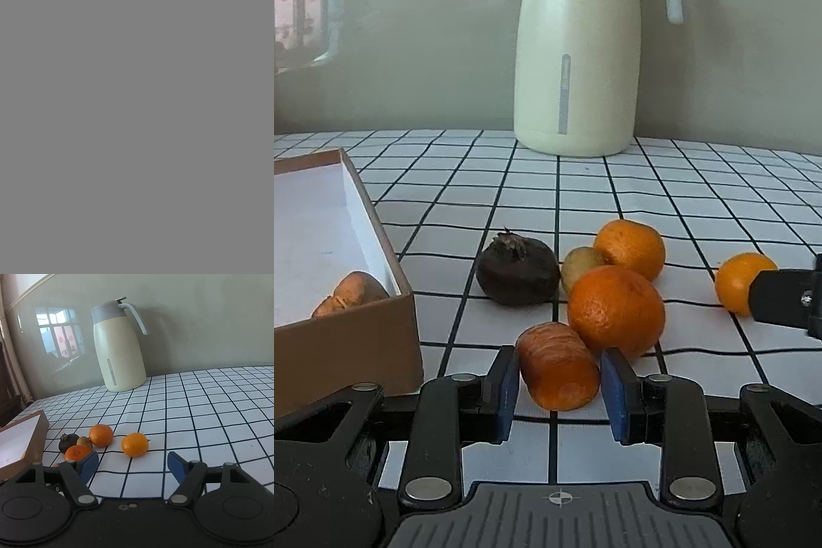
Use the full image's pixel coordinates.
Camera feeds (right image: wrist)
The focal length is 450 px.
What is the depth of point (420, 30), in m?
0.51
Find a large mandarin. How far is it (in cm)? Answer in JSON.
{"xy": [616, 310], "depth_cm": 17.4}
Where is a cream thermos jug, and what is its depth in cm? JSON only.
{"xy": [580, 34], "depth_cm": 39.6}
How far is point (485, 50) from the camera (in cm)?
52.9
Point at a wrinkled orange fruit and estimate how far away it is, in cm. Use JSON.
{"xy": [558, 365], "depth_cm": 13.7}
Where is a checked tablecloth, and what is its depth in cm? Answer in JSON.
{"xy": [773, 196], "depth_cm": 39.2}
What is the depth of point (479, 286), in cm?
24.0
